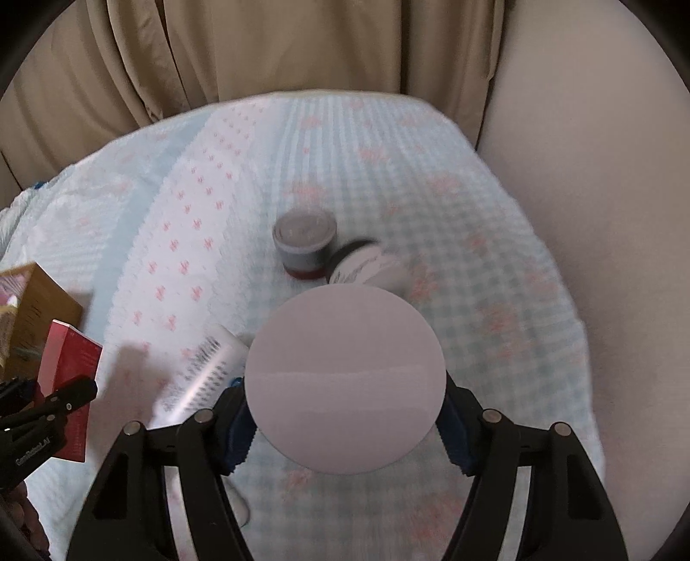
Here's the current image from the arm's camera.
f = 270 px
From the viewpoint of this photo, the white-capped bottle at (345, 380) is 8 centimeters away.
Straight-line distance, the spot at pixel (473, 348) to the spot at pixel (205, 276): 25 centimeters.
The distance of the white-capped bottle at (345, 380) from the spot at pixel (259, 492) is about 14 centimeters.
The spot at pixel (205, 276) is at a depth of 23 centimeters.
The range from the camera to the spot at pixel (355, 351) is 9 centimeters.
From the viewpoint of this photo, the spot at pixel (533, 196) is 42 centimeters away.
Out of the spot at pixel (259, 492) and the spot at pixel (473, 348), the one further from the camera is the spot at pixel (473, 348).
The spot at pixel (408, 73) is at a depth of 52 centimeters.
